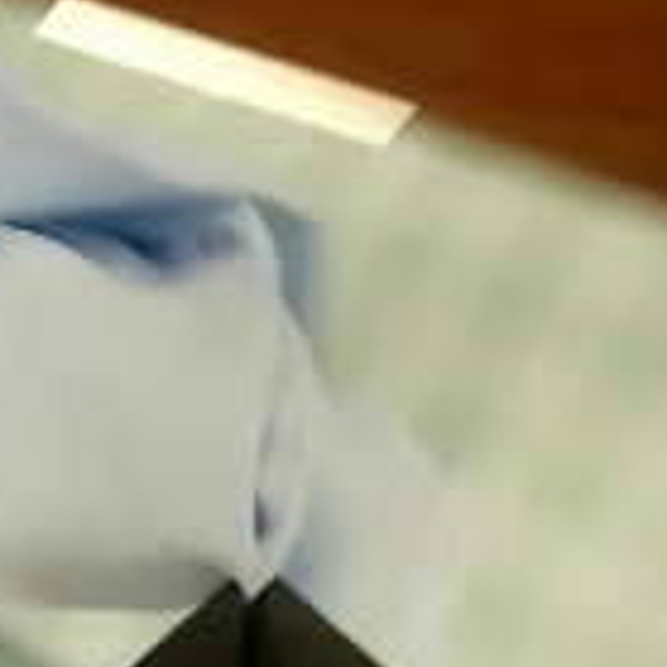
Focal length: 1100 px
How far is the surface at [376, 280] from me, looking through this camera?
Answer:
660 mm.
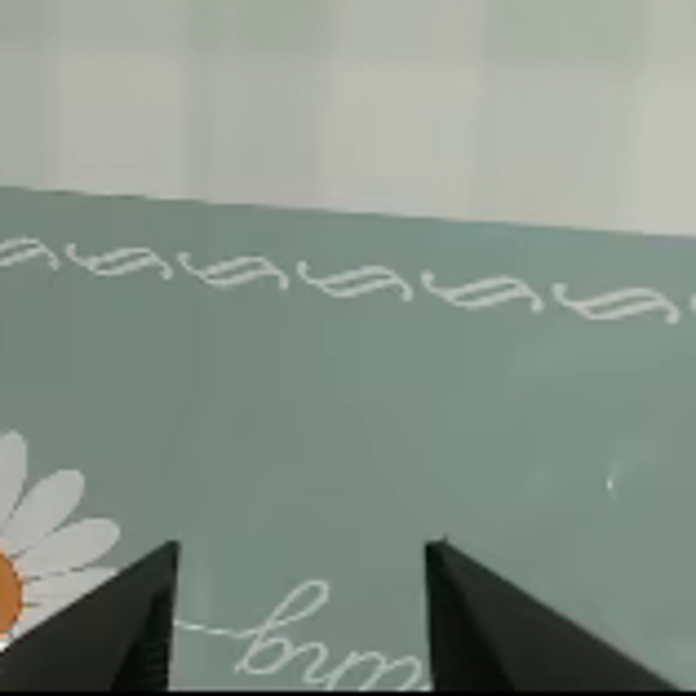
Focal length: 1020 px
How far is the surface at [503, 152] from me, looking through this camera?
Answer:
278 mm.
